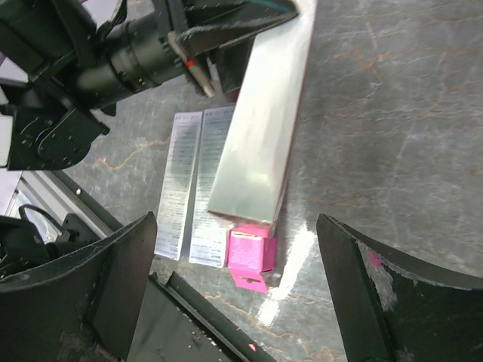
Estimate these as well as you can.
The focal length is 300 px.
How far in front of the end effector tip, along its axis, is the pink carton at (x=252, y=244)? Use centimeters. 5.6cm
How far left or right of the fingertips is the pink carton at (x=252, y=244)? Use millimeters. right 14mm
